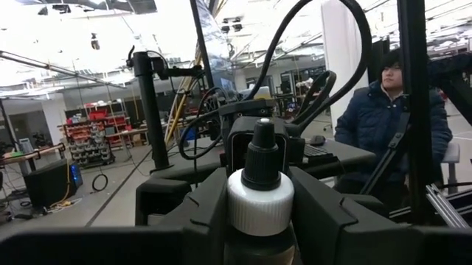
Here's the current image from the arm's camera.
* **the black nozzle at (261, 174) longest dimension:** 26 mm.
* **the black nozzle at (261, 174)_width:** 12 mm.
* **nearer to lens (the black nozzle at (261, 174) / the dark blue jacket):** The black nozzle.
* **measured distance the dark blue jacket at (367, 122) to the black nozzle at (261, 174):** 1316 mm.
